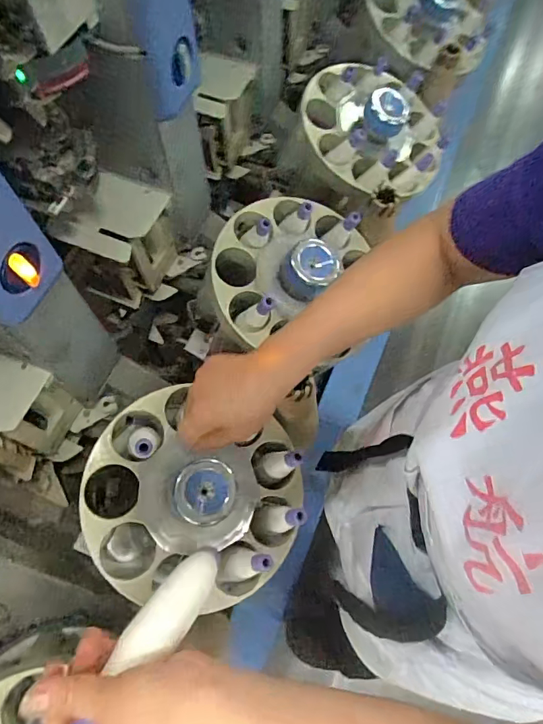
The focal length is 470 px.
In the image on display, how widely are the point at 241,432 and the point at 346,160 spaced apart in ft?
1.721

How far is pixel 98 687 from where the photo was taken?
287 millimetres

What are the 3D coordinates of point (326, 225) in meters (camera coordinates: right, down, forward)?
(0.083, -0.206, 0.708)

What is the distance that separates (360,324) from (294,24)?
0.902 metres

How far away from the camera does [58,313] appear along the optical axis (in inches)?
25.53

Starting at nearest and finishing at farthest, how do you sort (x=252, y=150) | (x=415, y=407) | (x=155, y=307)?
(x=415, y=407)
(x=155, y=307)
(x=252, y=150)

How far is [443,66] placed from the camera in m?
0.834

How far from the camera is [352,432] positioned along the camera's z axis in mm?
691

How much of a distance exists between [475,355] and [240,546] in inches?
14.85

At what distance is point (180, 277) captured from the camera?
0.866 metres

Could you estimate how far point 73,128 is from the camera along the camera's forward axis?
1.819ft

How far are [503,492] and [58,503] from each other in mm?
711

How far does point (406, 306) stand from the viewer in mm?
424

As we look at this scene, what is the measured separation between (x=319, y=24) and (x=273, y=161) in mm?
367

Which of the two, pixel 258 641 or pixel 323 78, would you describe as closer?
pixel 323 78

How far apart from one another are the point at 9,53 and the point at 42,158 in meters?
0.127

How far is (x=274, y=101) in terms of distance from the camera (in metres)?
0.925

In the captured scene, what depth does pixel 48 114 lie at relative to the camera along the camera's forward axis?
51.8 cm

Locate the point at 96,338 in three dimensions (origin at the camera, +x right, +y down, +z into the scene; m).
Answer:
(-0.260, -0.035, 0.693)

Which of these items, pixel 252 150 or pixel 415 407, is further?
pixel 252 150

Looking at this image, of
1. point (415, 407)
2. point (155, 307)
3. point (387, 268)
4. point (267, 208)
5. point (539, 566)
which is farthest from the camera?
point (155, 307)

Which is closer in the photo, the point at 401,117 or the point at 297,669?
the point at 401,117

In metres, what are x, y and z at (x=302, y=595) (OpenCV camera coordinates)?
(0.081, 0.614, 1.228)
